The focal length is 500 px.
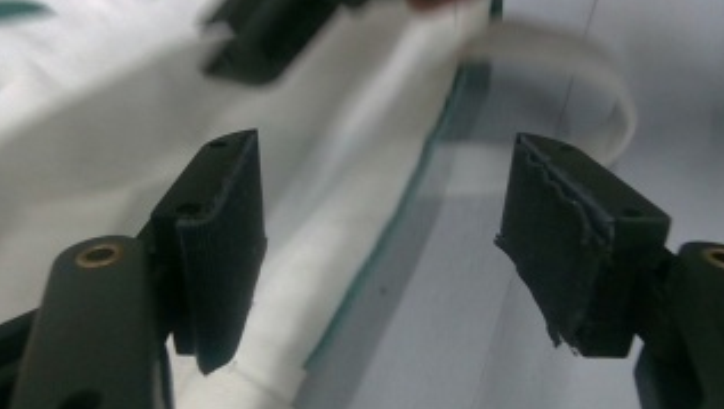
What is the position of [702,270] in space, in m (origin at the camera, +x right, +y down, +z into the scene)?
(0.050, 0.010, 0.073)

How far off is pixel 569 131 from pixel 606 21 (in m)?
0.096

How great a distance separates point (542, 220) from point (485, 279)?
0.107m

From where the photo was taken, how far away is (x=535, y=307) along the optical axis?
0.199 meters

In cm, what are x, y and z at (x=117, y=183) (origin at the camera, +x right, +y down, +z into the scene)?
(-9.2, -0.8, 18.4)

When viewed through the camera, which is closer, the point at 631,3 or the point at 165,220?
the point at 165,220

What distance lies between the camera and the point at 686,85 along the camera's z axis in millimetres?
271

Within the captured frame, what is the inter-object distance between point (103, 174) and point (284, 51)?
0.284ft

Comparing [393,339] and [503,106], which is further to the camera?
[503,106]

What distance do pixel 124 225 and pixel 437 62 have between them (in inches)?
5.77

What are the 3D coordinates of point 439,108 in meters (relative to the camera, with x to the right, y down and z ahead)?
(0.033, -0.041, 0.213)

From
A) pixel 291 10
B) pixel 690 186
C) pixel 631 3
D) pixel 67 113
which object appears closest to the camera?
pixel 291 10

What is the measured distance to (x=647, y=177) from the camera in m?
0.235

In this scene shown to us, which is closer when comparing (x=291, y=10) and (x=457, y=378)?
(x=291, y=10)

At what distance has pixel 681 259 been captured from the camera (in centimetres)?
7.6

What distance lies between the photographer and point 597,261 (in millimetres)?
82

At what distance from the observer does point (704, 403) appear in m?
0.060

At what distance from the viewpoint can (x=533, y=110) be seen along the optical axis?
0.253 metres

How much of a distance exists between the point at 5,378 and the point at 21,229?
0.379ft

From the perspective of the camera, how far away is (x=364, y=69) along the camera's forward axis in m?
0.235

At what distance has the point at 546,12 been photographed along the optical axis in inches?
11.60

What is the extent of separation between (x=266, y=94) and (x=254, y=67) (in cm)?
7.7

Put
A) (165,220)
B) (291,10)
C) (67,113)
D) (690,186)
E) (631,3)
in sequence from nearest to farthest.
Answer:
(165,220) < (291,10) < (67,113) < (690,186) < (631,3)
